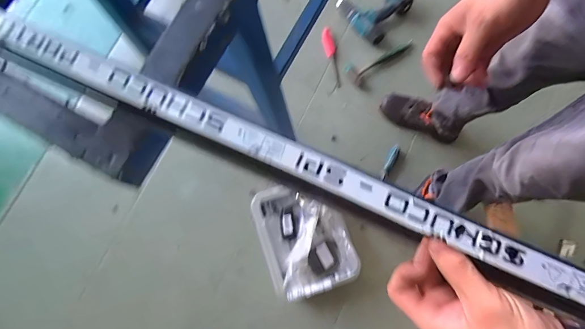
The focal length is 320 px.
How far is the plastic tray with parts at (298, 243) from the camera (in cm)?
105.7
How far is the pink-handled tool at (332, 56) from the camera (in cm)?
121.9
